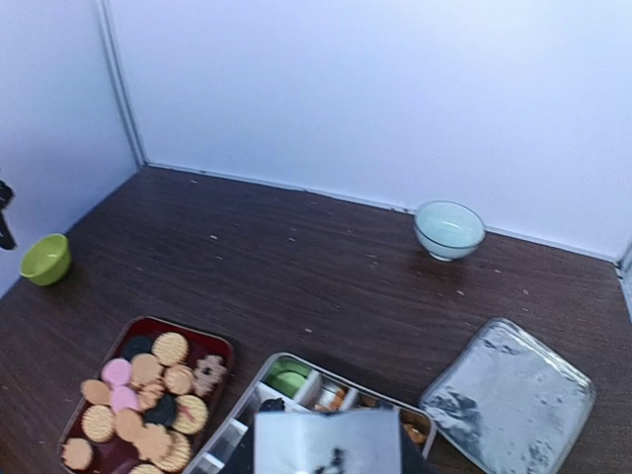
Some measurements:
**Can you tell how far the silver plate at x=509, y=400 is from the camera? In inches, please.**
12.8 in

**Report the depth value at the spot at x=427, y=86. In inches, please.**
18.7 in

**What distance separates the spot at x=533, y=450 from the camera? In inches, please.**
10.6 in

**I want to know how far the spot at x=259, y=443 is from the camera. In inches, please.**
2.8 in

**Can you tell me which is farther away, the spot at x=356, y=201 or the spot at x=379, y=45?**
The spot at x=356, y=201

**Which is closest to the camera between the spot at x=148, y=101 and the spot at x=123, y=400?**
The spot at x=123, y=400

